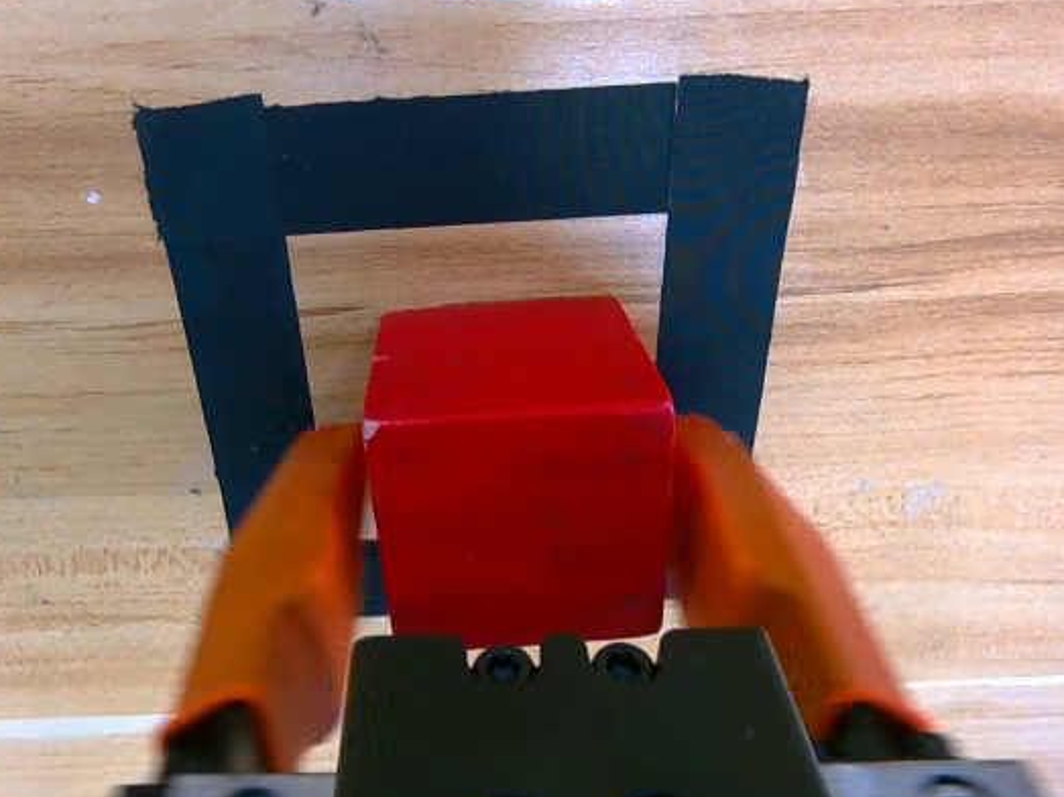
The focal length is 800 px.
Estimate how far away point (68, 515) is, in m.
0.156
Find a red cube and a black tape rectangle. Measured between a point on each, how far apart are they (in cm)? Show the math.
Red cube: at (513, 480), depth ≈ 10.8 cm
Black tape rectangle: at (470, 155), depth ≈ 12.5 cm
Offset in the image plane ≈ 5.0 cm
Depth offset = 12.5 - 10.8 = 1.7 cm
Straight-line distance = √(offset in the image plane² + depth offset²) = √(5.0² + 1.7²) = 5.3 cm
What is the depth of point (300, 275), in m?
0.134
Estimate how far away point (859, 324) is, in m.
0.139
